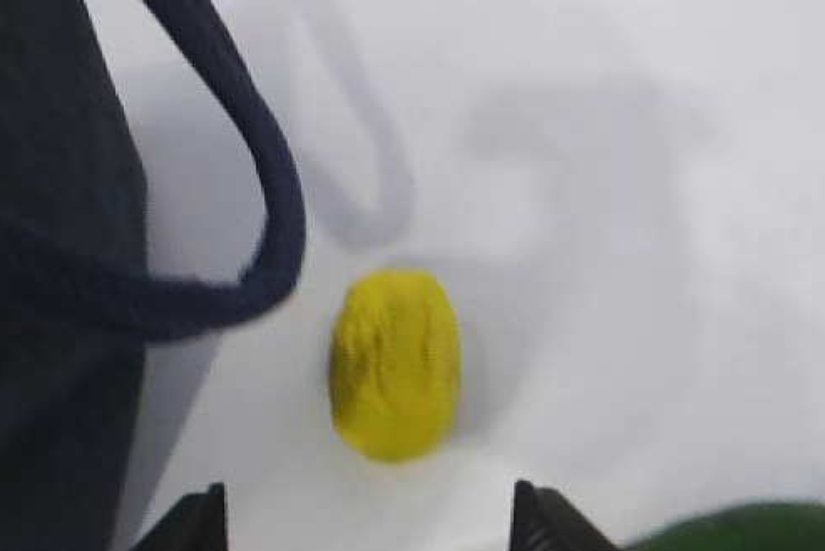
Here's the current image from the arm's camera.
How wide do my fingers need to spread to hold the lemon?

Approximately 42 mm.

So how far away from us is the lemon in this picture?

Depth: 258 mm.

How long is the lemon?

Estimated 66 mm.

